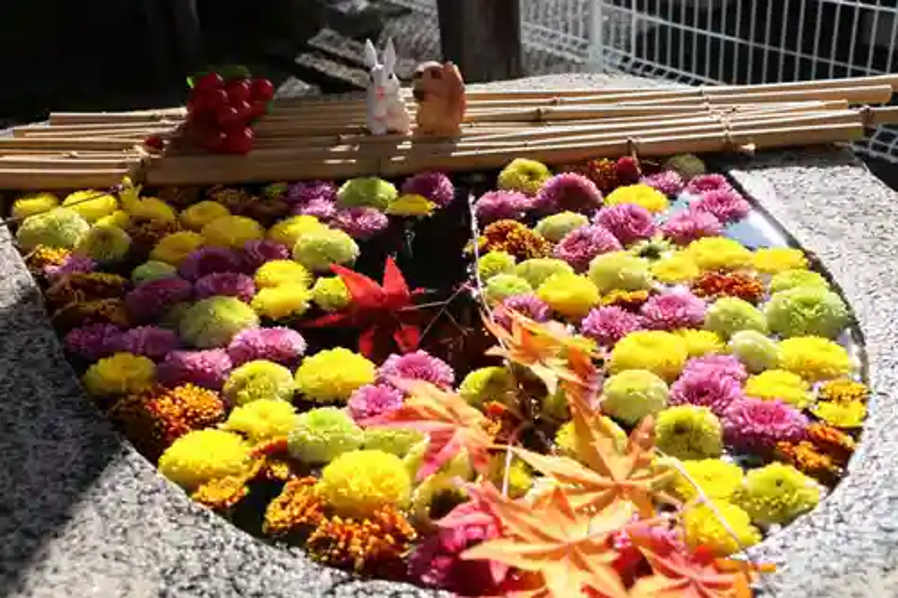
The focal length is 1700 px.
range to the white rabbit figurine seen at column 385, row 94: 5 ft.
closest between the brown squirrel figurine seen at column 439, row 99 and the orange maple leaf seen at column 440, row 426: The orange maple leaf.
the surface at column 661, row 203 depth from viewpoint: 4 ft.
